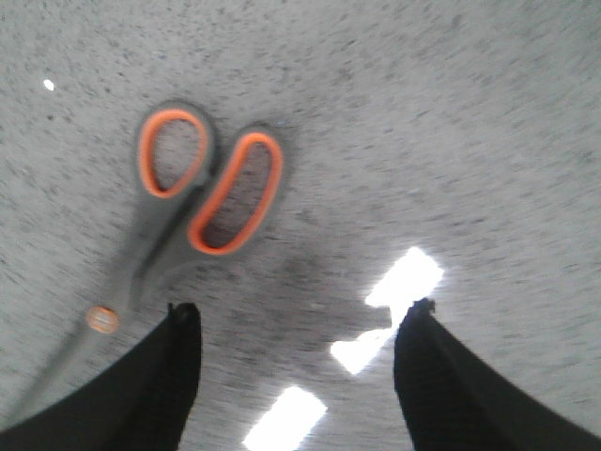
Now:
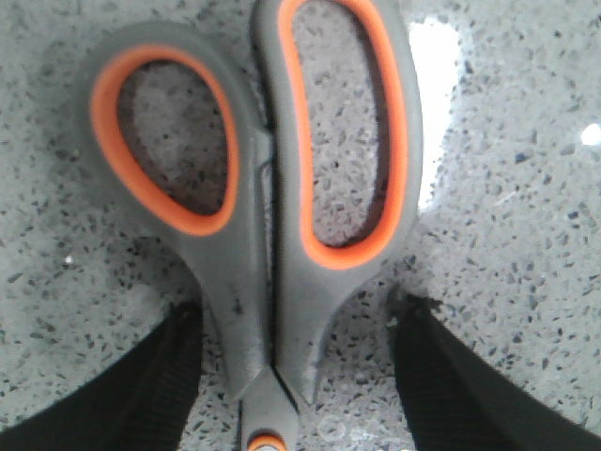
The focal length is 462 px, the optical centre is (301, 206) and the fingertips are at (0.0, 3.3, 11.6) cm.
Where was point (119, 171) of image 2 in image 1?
[140, 149]
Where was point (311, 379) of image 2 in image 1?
[148, 292]
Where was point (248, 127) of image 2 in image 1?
[202, 167]
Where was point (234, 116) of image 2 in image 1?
[200, 159]
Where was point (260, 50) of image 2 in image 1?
[229, 145]
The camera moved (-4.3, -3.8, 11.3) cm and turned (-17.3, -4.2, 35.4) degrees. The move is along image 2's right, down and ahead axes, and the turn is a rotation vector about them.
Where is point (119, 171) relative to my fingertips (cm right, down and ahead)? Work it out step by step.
In image 1: (140, 149)
Lens distortion: small
With the camera's turn undone = (140, 149) rotated by (17.3, 4.2, -35.4) degrees = (123, 111)
Disparity in y = 111 - 171 = -60 px
Pixels from centre = 111 - 206 = -95 px
Depth = (focal length * move down - pixels from centre * move ahead) / disparity = (462 * (-3.8) - (-95) * 11.3) / (-60) = (-1755.6 - (-1073.5)) / (-60) = -682.1 / (-60) = 11.4 cm
Right of the camera = (x - centre x) * depth / focal length = (119 - 301) * 11.4 / 462 = -4.5 cm
Down from the camera = (y - centre y) * depth / focal length = (171 - 206) * 11.4 / 462 = -0.9 cm
From the fingertips = (right, down, depth) - fingertips = (-4.5, -0.9, 11.4) - (0.0, 3.3, 11.6) = (-4.5, -4.2, -0.2) cm
Is that point where the fingertips would close? no
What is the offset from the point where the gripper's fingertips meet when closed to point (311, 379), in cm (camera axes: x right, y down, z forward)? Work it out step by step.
In image 1: (148, 292)
Lens distortion: small
With the camera's turn undone = (148, 292) rotated by (17.3, 4.2, -35.4) degrees = (220, 219)
Disparity in y = 219 - 379 = -160 px
Pixels from centre = 219 - 206 = 13 px
Depth = (focal length * move down - pixels from centre * move ahead) / disparity = (462 * (-3.8) - 13 * 11.3) / (-160) = (-1755.6 - 146.9) / (-160) = -1902.5 / (-160) = 11.9 cm
Right of the camera = (x - centre x) * depth / focal length = (311 - 301) * 11.9 / 462 = 0.3 cm
Down from the camera = (y - centre y) * depth / focal length = (379 - 206) * 11.9 / 462 = 4.5 cm
From the fingertips = (right, down, depth) - fingertips = (0.3, 4.5, 11.9) - (0.0, 3.3, 11.6) = (0.3, 1.2, 0.3) cm
Is that point where the fingertips would close? maybe
